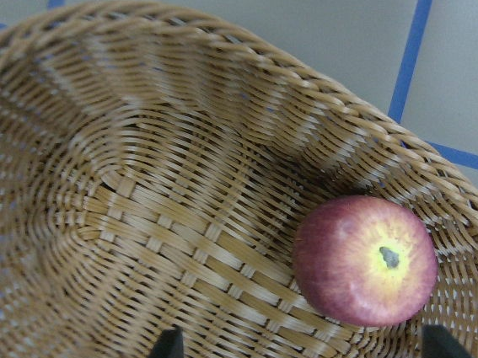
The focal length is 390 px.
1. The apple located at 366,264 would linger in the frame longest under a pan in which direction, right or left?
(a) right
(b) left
(a)
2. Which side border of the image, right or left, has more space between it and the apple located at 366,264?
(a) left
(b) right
(a)
